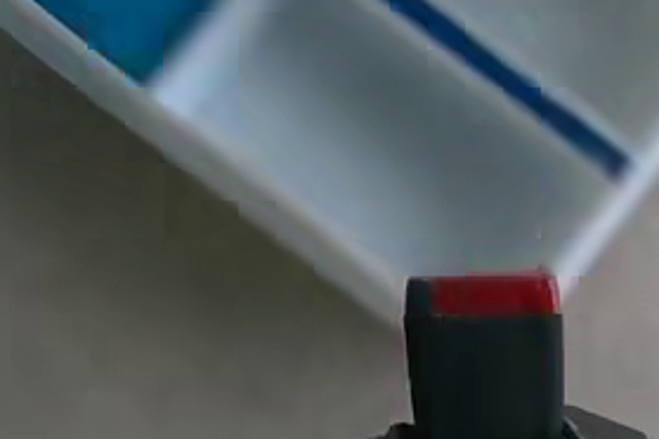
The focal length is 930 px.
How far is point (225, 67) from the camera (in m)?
0.143
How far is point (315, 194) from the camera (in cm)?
14.2
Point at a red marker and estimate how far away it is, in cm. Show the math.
Location: (483, 378)
Endpoints: (422, 432), (561, 428)
Apparent size = sqrt((561 - 422)^2 + (432 - 428)^2) = 139 px
Real size: about 1.3 cm
Distance = focal length * real size / apparent size = 930 * 1.3 / 139 = 8.7 cm
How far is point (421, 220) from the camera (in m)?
0.143
